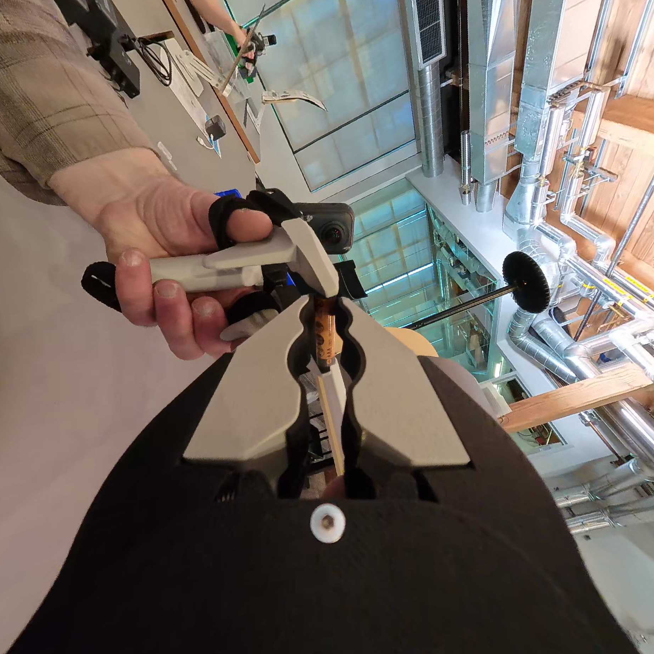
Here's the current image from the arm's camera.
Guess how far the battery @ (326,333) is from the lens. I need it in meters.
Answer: I'd say 0.147 meters.
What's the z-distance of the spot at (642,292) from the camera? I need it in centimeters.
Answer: I'd say 236.7 centimeters.
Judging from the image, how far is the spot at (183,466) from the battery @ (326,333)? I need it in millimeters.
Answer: It comes to 94 millimeters.
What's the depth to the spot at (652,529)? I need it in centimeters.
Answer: The spot at (652,529) sits about 296.1 centimeters away.
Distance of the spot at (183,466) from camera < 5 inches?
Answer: yes
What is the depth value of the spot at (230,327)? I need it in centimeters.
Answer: Its depth is about 19.0 centimeters.
